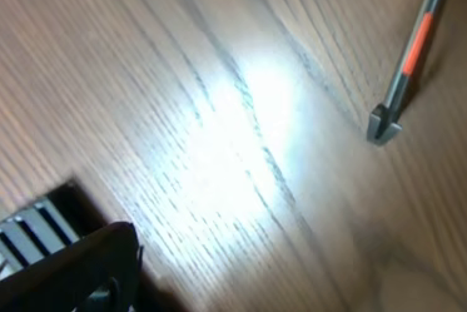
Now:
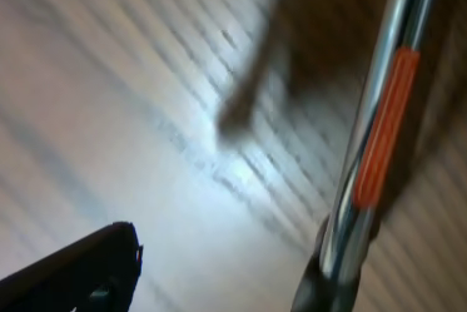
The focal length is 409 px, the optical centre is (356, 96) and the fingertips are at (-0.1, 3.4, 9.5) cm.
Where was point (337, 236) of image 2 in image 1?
[393, 90]
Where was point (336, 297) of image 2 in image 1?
[389, 117]
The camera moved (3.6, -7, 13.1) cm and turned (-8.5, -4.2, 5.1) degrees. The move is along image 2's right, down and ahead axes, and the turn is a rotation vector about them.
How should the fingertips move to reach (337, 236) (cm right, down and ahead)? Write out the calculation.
Match in image 1: (393, 90)
Lens distortion: small
Corrected for the turn = (393, 90) rotated by (8.5, 4.2, -5.1) degrees = (421, 24)
Disparity in y = 24 - 236 = -212 px
Pixels from centre = 24 - 96 = -72 px
Depth = (focal length × move down - pixels from centre × move ahead) / disparity = (409 × (-7) - (-72) × 13.1) / (-212) = (-2863 - (-943.2)) / (-212) = -1919.8 / (-212) = 9.1 cm
Right of the camera = (x - centre x) × depth / focal length = (337 - 356) × 9.1 / 409 = -0.4 cm
Down from the camera = (y - centre y) × depth / focal length = (236 - 96) × 9.1 / 409 = 3.1 cm
From the fingertips = (right, down, depth) - fingertips = (-0.4, 3.1, 9.1) - (-0.1, 3.4, 9.5) = (-0.3, -0.3, -0.4) cm
Between the fingers? yes
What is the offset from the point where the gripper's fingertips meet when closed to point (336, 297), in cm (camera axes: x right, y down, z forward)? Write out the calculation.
Match in image 1: (389, 117)
Lens distortion: small
Corrected for the turn = (389, 117) rotated by (8.5, 4.2, -5.1) degrees = (419, 52)
Disparity in y = 52 - 297 = -245 px
Pixels from centre = 52 - 96 = -44 px
Depth = (focal length × move down - pixels from centre × move ahead) / disparity = (409 × (-7) - (-44) × 13.1) / (-245) = (-2863 - (-576.4)) / (-245) = -2286.6 / (-245) = 9.3 cm
Right of the camera = (x - centre x) × depth / focal length = (336 - 356) × 9.3 / 409 = -0.5 cm
Down from the camera = (y - centre y) × depth / focal length = (297 - 96) × 9.3 / 409 = 4.6 cm
From the fingertips = (right, down, depth) - fingertips = (-0.5, 4.6, 9.3) - (-0.1, 3.4, 9.5) = (-0.4, 1.2, -0.2) cm
Between the fingers? maybe
